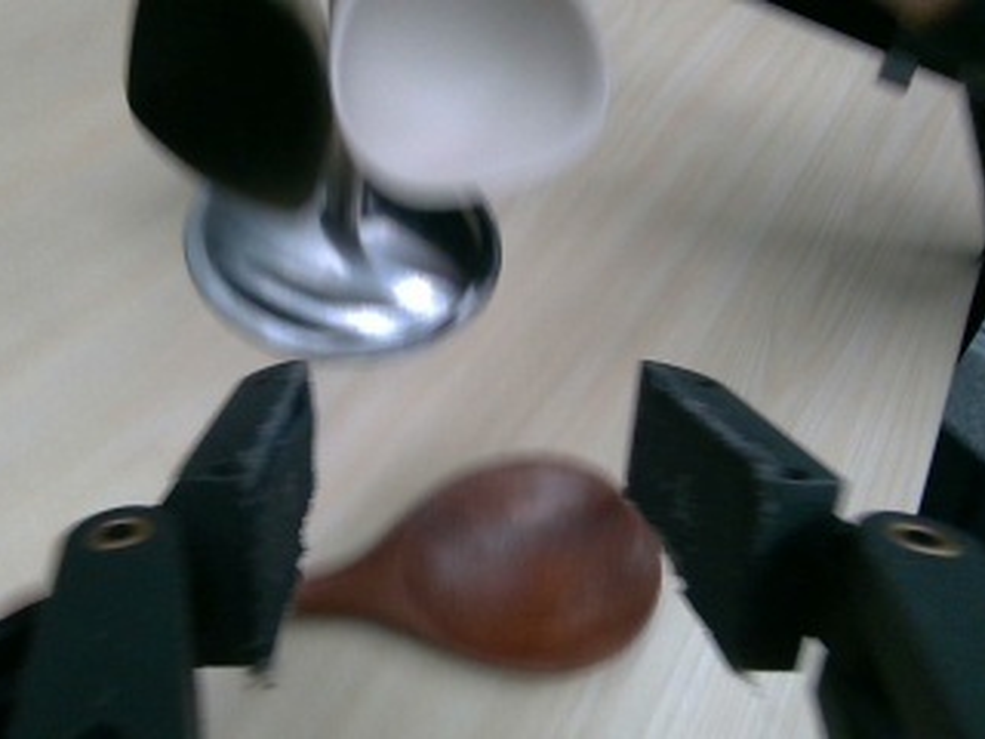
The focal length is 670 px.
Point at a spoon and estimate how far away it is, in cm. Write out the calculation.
Position in the image: (512, 574)
Edge pixels: (461, 655), (511, 461)
Size in pixels = sqrt((511 - 461)**2 + (655 - 461)**2) = 200 px
Real size ~ 7.2 cm
Distance from the camera = focal length * real size / size in pixels = 670 * 7.2 / 200 = 24.1 cm
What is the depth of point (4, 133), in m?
0.34
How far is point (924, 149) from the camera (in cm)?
43.2
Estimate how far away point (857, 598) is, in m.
0.06
